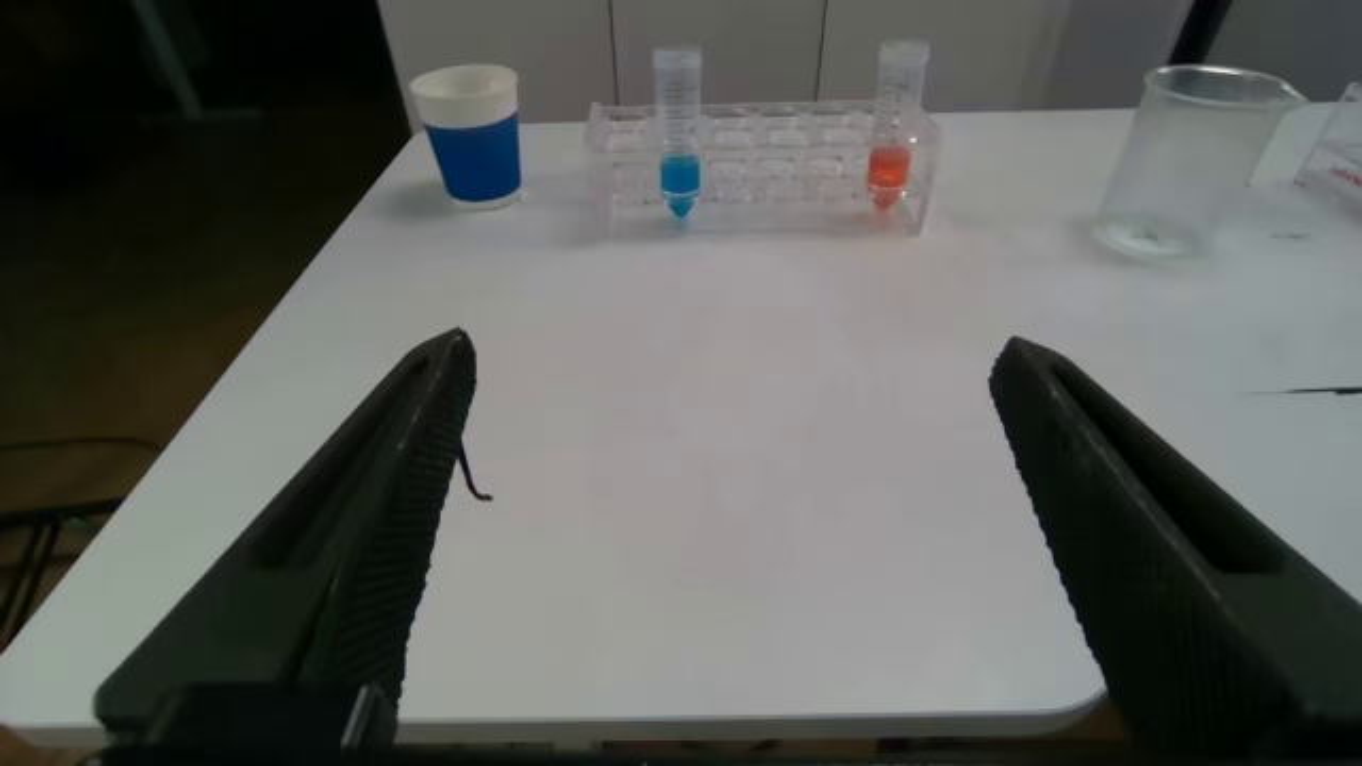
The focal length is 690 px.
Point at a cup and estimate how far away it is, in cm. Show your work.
Position in the image: (464, 94)
Opposite edges: (462, 67), (468, 207)
Size in pixels = sqrt((468 - 462)**2 + (207 - 67)**2) = 140 px
Real size ~ 10.6 cm
Depth = focal length * real size / size in pixels = 690 * 10.6 / 140 = 52.2 cm
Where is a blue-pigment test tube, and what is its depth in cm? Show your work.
Position in the image: (673, 60)
Opposite edges: (677, 47), (677, 215)
Size in pixels = 215 - 47 = 168 px
Real size ~ 10.8 cm
Depth = focal length * real size / size in pixels = 690 * 10.8 / 168 = 44.4 cm
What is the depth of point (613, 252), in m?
0.487
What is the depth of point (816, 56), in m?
1.316
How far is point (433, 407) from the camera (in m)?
0.097
